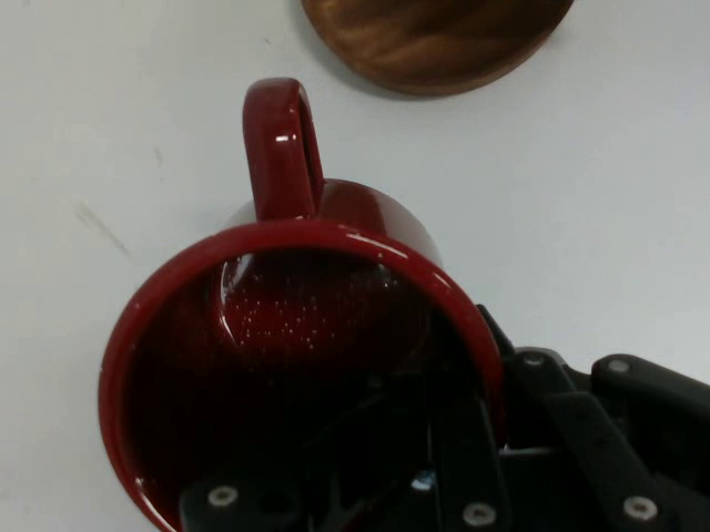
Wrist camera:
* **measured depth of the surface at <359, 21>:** 33.8 cm
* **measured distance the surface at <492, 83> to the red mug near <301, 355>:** 19.9 cm
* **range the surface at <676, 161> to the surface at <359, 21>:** 16.8 cm
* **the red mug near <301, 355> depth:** 21.2 cm
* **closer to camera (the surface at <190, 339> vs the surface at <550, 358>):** The surface at <550, 358>
